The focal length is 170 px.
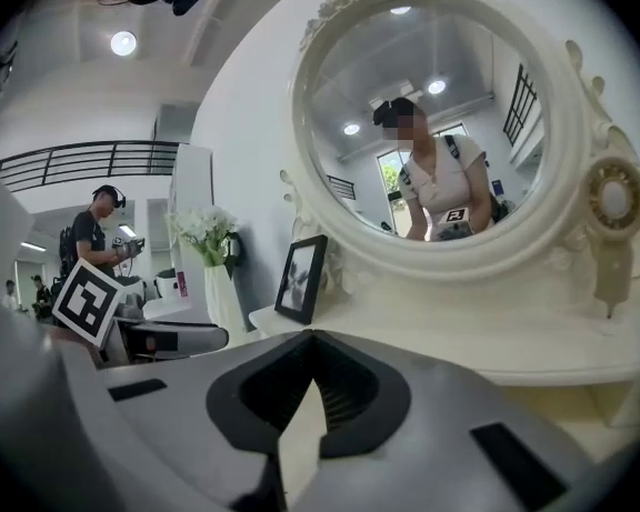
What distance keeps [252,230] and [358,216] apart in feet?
1.585

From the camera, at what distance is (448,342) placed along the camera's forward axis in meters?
0.162

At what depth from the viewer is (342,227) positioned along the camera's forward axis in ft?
0.920

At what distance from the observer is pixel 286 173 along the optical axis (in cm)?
36.8

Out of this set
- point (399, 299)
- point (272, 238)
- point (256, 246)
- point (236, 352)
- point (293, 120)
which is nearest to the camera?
point (236, 352)

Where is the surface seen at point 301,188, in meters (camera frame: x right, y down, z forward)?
(-0.038, -0.144, 0.339)

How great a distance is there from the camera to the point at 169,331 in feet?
0.421

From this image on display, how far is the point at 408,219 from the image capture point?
248 mm

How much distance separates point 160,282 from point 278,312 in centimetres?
238.5

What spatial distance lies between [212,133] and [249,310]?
1431 mm

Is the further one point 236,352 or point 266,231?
point 266,231

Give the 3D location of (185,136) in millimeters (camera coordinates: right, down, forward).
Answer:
(-2848, -2548, 2477)

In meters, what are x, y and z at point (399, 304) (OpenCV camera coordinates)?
(0.123, 0.076, 0.243)

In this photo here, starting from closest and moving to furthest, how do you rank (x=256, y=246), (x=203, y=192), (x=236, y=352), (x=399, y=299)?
1. (x=236, y=352)
2. (x=399, y=299)
3. (x=256, y=246)
4. (x=203, y=192)

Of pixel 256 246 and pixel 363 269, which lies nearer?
pixel 363 269

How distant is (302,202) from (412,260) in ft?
0.813

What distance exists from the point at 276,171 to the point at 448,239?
483 millimetres

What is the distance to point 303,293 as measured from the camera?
28.2cm

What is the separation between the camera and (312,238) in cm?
31.3

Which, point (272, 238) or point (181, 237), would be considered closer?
point (181, 237)

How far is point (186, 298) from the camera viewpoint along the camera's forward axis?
1.223 metres

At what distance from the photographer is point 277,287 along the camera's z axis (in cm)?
55.8

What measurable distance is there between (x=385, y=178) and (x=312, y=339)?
11.09 inches
